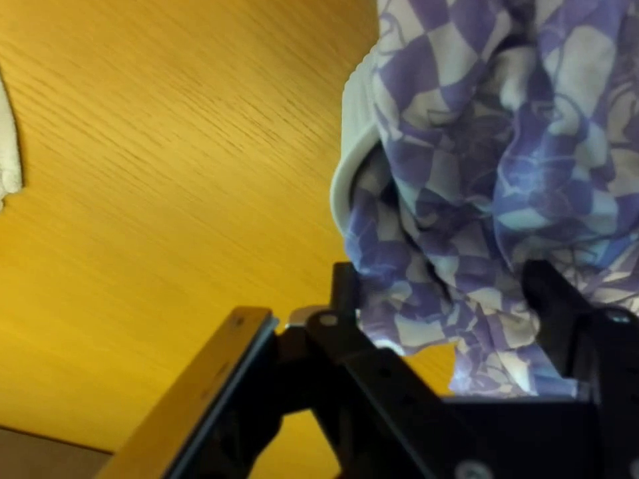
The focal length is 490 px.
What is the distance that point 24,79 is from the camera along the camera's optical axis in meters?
0.293

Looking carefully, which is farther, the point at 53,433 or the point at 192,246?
the point at 53,433

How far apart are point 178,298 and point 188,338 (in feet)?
0.119

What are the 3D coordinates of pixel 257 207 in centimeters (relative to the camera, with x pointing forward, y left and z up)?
(32.7, 4.1, 2.1)

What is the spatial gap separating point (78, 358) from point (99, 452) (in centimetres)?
10.0

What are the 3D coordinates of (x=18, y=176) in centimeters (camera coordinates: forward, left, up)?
(31.7, 18.4, 3.9)

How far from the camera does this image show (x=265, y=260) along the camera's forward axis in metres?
0.346

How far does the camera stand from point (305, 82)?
0.951 ft

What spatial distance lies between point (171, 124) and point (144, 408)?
240mm

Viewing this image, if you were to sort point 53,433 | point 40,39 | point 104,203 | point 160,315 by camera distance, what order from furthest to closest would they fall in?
point 53,433, point 160,315, point 104,203, point 40,39

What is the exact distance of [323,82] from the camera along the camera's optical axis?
0.950 feet

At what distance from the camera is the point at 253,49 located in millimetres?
282

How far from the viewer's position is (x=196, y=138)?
12.08 inches

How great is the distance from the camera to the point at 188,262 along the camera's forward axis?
34.8 centimetres

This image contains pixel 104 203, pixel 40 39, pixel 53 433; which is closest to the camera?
pixel 40 39

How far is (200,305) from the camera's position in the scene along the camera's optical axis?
0.364 m

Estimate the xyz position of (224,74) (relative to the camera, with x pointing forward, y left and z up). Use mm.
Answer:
(289, 54, 96)

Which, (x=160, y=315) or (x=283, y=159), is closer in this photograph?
(x=283, y=159)

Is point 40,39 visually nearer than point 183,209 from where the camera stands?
Yes

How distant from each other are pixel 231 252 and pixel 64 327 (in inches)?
5.56

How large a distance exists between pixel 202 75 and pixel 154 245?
0.121 metres

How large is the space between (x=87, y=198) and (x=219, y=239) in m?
0.086

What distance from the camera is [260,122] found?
30.1 centimetres
